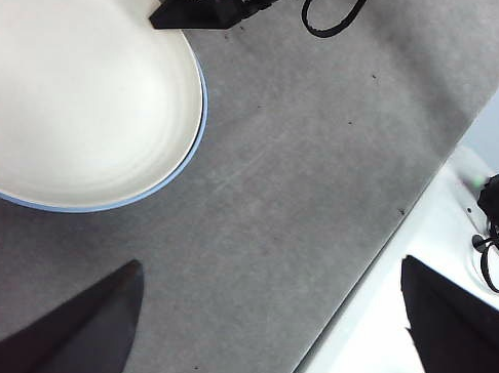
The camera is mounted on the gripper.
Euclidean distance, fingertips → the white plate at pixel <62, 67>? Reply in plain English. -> The Euclidean distance from the gripper fingertips to the white plate at pixel <62, 67> is 28.0 centimetres.
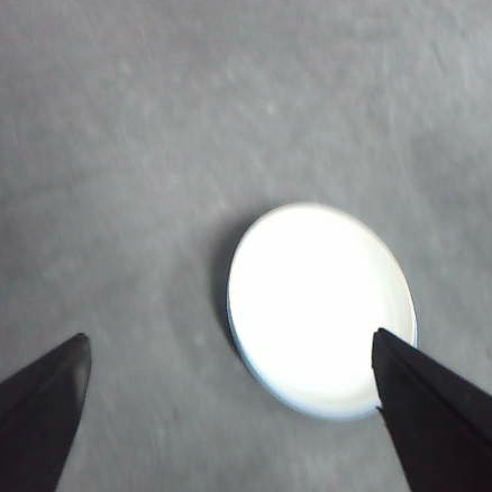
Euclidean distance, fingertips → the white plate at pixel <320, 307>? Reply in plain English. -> The Euclidean distance from the gripper fingertips to the white plate at pixel <320, 307> is 41.2 centimetres.
